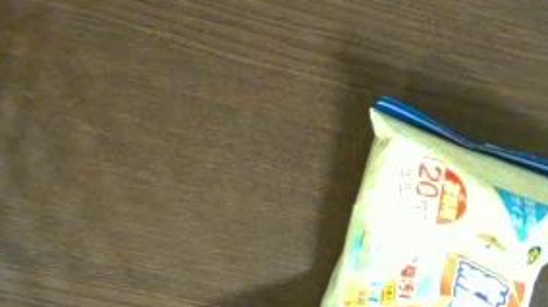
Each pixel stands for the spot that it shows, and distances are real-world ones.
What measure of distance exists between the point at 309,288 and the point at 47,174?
0.533 feet

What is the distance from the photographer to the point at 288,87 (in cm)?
35.2

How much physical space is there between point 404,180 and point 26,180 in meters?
0.209

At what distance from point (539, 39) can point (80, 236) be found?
0.281 metres

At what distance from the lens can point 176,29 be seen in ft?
1.144

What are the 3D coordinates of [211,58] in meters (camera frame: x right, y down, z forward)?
(-0.035, -0.053, 0.350)

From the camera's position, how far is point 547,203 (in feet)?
1.030

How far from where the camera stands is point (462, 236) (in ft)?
1.048

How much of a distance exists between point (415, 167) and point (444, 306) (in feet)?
0.241

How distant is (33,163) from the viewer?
1.149ft

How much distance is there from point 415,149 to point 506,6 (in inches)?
4.06

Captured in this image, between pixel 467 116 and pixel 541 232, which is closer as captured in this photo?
pixel 541 232

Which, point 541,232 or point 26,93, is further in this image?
point 26,93

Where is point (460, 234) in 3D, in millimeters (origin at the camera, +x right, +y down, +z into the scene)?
(94, 41, 319)

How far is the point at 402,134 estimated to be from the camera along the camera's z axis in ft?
1.053

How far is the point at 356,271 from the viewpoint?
0.337m

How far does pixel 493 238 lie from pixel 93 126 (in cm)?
22.2

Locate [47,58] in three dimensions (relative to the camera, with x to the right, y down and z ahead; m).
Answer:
(-0.127, -0.053, 0.348)

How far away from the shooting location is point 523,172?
0.320 m

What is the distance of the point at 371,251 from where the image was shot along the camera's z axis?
333 millimetres
